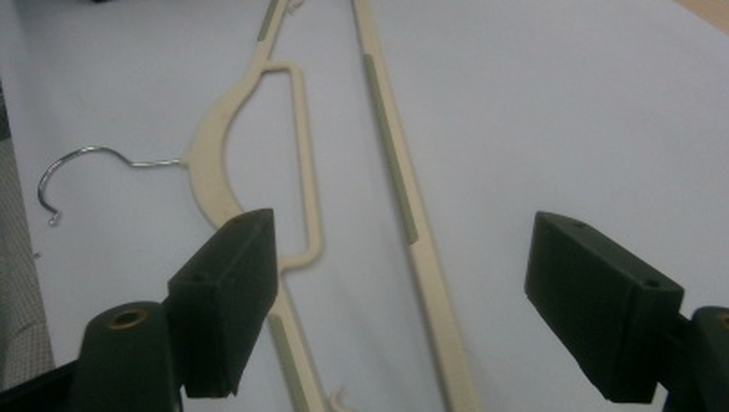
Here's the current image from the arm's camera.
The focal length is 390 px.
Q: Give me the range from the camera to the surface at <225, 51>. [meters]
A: Its depth is about 0.277m.
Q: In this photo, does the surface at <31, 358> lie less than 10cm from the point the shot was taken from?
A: No
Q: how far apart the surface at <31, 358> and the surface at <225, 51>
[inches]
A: It's about 8.6in.
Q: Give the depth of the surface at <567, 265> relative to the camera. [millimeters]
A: It's roughly 86mm from the lens.
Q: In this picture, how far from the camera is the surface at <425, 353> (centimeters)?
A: It's roughly 17.8cm from the lens.
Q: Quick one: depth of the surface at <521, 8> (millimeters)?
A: Its depth is about 317mm.
